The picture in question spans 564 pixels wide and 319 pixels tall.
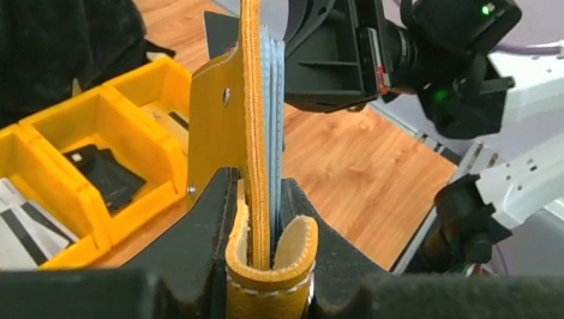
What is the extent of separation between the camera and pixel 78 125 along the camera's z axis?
669mm

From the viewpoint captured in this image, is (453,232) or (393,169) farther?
(393,169)

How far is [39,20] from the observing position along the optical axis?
0.578 m

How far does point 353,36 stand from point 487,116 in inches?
6.78

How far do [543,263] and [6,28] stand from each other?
2.628ft

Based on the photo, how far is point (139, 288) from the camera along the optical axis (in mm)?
37

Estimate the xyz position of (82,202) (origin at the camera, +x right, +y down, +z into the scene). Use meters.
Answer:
(-0.215, 0.045, 0.554)

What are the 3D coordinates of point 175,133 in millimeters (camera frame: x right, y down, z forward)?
(-154, -38, 743)

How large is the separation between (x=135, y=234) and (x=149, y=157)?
0.097 meters

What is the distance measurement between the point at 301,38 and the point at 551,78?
251 millimetres

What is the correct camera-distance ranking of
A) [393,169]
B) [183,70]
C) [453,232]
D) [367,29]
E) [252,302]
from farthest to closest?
[393,169], [183,70], [453,232], [367,29], [252,302]

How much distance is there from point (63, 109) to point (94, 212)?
156 mm

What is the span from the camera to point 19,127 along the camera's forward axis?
1.933 feet

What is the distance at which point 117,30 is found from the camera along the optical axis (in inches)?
28.06

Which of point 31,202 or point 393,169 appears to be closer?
point 31,202

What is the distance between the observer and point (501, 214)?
1.988 ft

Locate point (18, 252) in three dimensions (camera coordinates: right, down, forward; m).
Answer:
(-0.285, 0.100, 0.557)

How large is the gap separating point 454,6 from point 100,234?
42.5 centimetres

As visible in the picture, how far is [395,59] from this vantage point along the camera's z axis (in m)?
0.390

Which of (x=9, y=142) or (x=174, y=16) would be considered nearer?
(x=9, y=142)

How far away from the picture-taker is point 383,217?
2.519ft

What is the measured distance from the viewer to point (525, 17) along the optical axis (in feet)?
2.593

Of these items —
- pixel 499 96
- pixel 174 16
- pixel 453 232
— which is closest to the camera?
pixel 499 96
